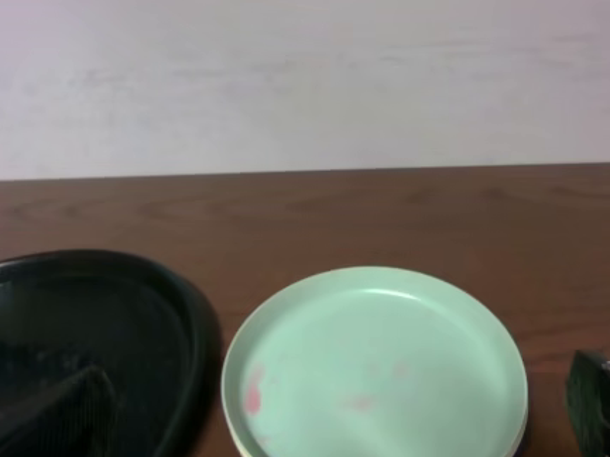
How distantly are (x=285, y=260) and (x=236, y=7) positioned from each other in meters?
0.311

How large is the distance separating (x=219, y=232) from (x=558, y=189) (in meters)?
0.393

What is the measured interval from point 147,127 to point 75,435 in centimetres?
61.1

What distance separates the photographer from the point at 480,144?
57.9cm

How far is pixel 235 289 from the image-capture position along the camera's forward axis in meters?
0.418

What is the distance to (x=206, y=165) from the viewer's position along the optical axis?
657mm

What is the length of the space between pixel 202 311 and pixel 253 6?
36.1 cm

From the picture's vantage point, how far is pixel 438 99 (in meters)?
0.558

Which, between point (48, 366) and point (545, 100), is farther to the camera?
point (545, 100)

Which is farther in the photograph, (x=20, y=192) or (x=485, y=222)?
(x=20, y=192)

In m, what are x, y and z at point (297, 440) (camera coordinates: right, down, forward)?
(-0.004, 0.124, 0.267)

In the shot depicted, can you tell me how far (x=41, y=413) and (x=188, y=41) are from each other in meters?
0.568

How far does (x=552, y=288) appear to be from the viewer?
0.370 meters

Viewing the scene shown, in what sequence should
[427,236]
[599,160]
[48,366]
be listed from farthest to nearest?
[599,160], [427,236], [48,366]

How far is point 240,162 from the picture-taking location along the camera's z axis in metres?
0.645

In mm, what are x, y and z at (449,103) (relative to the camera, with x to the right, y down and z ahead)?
(180, -155, 559)

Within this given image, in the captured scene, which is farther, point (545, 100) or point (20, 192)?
point (20, 192)

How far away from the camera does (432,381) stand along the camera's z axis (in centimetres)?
28.9

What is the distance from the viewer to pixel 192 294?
1.266 feet

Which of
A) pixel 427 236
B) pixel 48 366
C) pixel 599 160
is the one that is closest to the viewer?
pixel 48 366

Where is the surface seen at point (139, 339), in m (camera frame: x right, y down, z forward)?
(-0.130, 0.087, 0.366)

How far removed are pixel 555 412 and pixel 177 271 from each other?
0.340 m

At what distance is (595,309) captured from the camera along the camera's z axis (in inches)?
13.51
